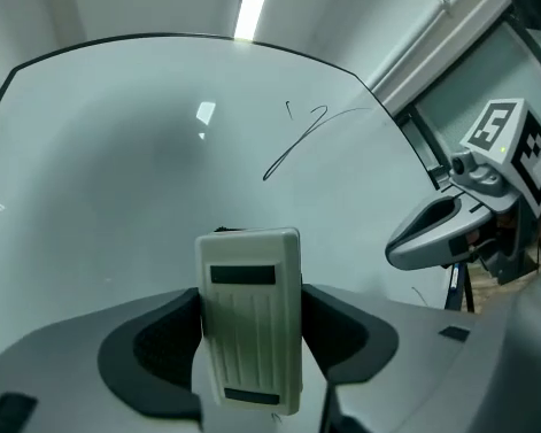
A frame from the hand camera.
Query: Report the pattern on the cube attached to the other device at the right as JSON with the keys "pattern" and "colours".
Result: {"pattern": "blocky square marker", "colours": ["black", "white"]}
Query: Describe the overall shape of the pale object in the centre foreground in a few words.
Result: rectangular with rounded corners
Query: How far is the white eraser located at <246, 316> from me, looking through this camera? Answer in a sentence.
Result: From where the picture was taken, the white eraser located at <246, 316> is about 7.8 cm away.
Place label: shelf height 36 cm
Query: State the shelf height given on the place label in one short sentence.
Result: The shelf height given is 36 cm.
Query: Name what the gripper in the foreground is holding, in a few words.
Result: a white whiteboard eraser
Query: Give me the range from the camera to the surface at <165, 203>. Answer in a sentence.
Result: As far as I can tell, the surface at <165, 203> is 15.1 cm from the camera.
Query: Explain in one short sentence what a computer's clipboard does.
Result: It temporarily stores copied or cut data so that it can be pasted elsewhere.
